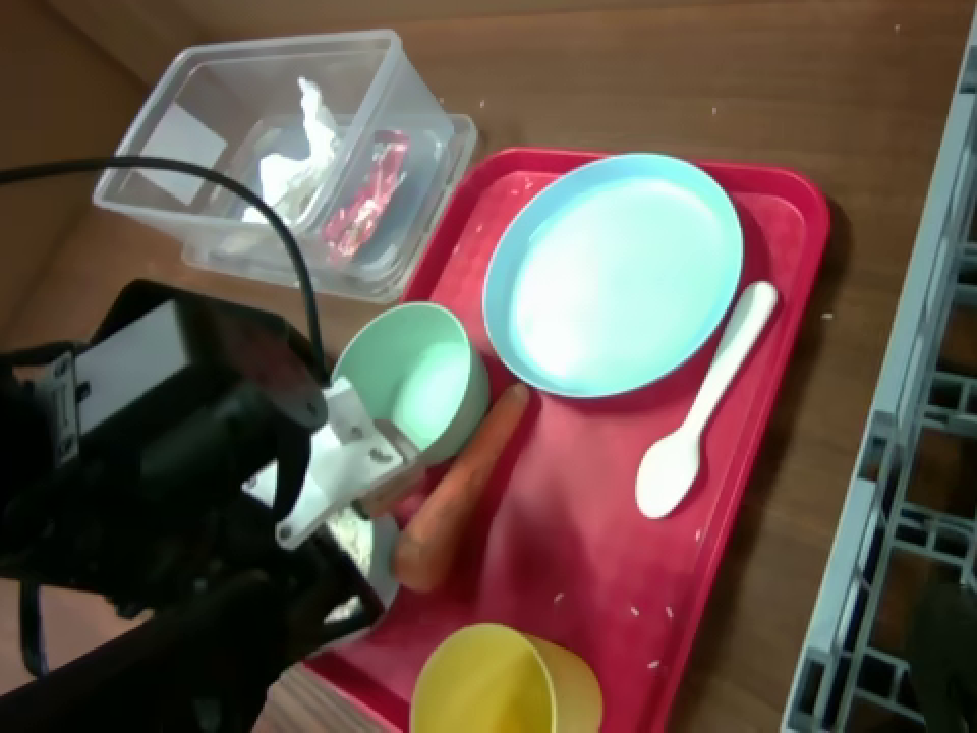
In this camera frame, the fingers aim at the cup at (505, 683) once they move down.
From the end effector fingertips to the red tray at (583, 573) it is 30.4 cm.
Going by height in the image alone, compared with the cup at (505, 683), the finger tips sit higher.
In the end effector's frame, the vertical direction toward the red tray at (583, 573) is down.
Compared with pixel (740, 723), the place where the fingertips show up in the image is higher.
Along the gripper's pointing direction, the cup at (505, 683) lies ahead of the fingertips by 17.0 cm.
